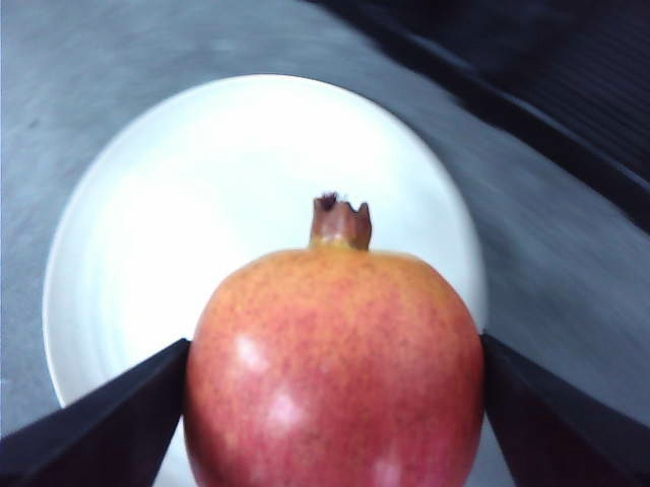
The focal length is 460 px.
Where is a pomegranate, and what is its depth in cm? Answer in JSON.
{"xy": [335, 362], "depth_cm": 8.9}
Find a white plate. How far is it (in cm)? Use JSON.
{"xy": [206, 185], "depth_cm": 24.2}
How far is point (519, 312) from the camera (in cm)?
20.8
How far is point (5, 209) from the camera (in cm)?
26.5
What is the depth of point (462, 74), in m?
0.213
